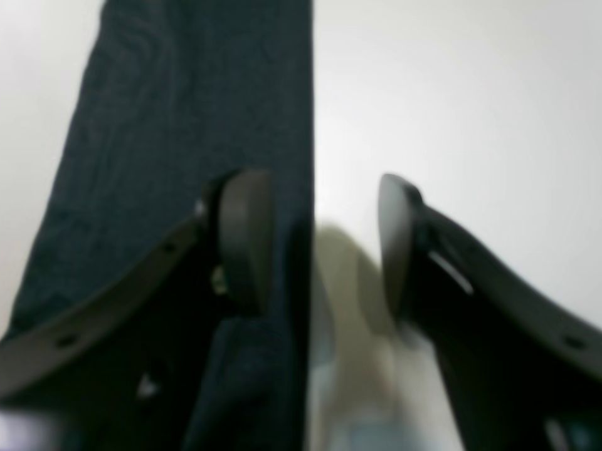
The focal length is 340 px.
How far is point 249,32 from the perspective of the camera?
173 millimetres

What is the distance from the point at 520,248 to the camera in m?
0.10

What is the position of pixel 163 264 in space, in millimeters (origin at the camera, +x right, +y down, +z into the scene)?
(-30, 9, 78)

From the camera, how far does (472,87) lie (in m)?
0.12

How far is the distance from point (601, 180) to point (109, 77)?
25.1cm

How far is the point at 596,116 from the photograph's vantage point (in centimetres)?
10.5

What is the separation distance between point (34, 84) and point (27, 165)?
0.216 feet

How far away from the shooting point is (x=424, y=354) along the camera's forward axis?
108 mm

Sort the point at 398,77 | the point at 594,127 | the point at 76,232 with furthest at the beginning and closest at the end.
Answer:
the point at 76,232 > the point at 398,77 > the point at 594,127

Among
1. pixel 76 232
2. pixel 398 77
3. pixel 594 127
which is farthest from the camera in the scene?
pixel 76 232

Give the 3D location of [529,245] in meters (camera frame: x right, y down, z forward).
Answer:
(0.072, 0.006, 0.103)

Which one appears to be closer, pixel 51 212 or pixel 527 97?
pixel 527 97

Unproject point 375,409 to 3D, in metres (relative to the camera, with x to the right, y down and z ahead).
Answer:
(0.024, 0.060, 0.110)

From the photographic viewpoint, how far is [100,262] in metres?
0.16

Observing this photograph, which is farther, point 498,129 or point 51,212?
point 51,212

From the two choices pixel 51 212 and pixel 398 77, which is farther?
pixel 51 212

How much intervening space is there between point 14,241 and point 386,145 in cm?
22.0

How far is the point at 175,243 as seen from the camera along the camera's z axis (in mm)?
86

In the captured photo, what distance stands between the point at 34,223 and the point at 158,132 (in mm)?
99

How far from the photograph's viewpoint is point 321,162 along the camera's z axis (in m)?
0.14

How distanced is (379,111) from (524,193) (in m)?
0.06

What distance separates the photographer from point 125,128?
0.20 meters

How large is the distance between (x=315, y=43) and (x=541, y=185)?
0.375ft
